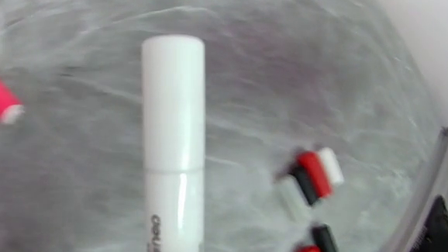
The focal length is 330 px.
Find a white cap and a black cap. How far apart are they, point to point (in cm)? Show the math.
White cap: at (171, 58), depth ≈ 7.1 cm
Black cap: at (322, 237), depth ≈ 23.7 cm
Gap in the image plane ≈ 14.6 cm
Depth gap = 23.7 - 7.1 = 16.6 cm
Total distance = √(gap in the image plane² + depth gap²) = √(14.6² + 16.6²) = 22.1 cm
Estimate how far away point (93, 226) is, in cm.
19.1
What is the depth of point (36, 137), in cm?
19.0
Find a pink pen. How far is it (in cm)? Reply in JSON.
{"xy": [4, 105], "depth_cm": 17.4}
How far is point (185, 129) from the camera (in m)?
0.073
